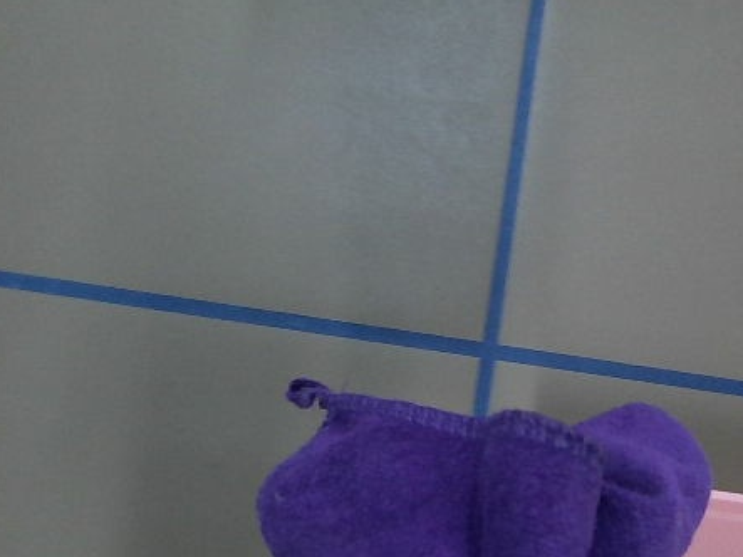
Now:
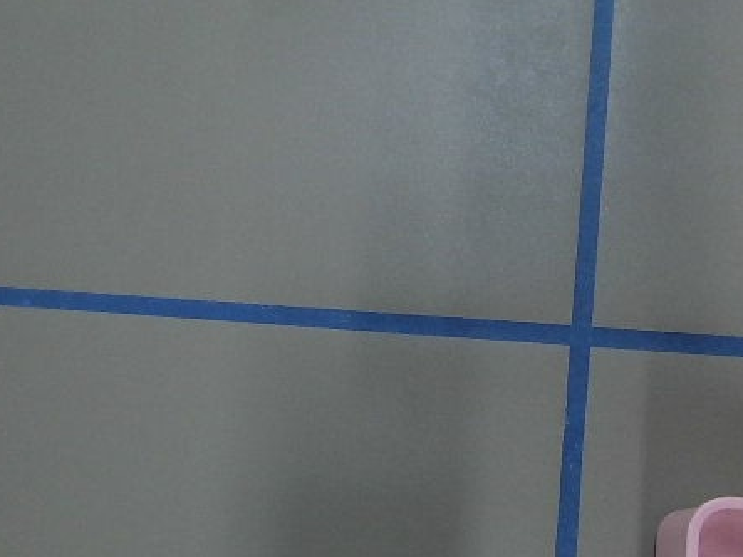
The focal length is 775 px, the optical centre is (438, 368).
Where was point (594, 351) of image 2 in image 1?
[498, 363]
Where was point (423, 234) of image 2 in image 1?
[369, 258]
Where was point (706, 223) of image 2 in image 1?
[589, 272]
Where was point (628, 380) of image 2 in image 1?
[522, 387]
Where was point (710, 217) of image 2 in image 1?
[592, 267]
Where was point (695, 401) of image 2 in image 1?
[571, 408]
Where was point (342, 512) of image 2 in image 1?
hidden
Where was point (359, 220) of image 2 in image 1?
[317, 242]
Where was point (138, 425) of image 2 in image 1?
[114, 398]
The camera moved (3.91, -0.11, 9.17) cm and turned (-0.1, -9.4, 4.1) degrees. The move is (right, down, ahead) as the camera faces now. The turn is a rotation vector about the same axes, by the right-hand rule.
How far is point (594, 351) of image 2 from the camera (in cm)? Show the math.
Same point in image 1: (498, 363)
Lens distortion: small
Without the rotation = (498, 363) rotated by (0.1, 9.4, -4.1) degrees = (628, 352)
Disparity in x = 628 - 594 = 34 px
Pixels from centre = 628 - 438 = 190 px
Depth = (focal length · move right - pixels from centre · move ahead) / disparity = (775 · 3.91 - 190 · 9.17) / 34 = (3030.25 - 1742.3) / 34 = 1287.95 / 34 = 37.9 cm
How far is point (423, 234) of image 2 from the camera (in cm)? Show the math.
Same point in image 1: (369, 258)
Lens distortion: small
Without the rotation = (369, 258) rotated by (0.1, 9.4, -4.1) degrees = (489, 257)
Disparity in x = 489 - 423 = 66 px
Pixels from centre = 489 - 438 = 51 px
Depth = (focal length · move right - pixels from centre · move ahead) / disparity = (775 · 3.91 - 51 · 9.17) / 66 = (3030.25 - 467.67) / 66 = 2562.58 / 66 = 38.8 cm
